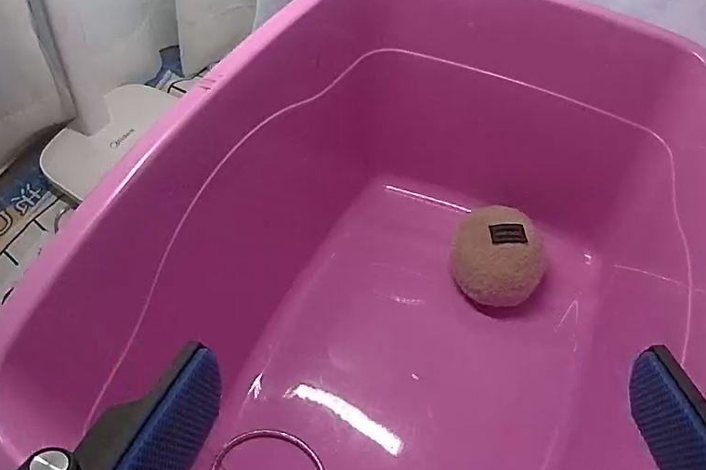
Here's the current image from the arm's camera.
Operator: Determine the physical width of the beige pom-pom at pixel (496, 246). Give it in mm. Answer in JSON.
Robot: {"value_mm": 63}
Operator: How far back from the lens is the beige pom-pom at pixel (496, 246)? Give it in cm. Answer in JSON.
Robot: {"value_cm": 37.6}
